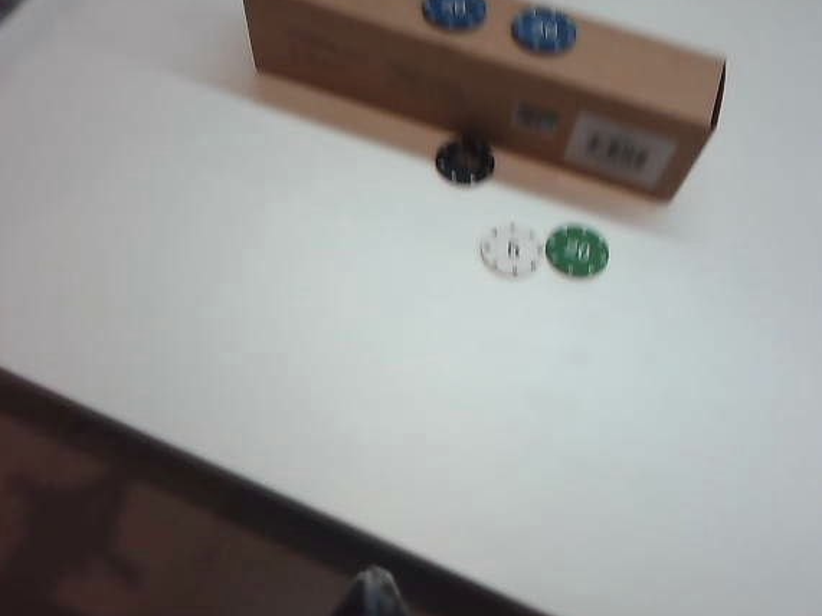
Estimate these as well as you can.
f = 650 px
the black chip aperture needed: 0.04 meters
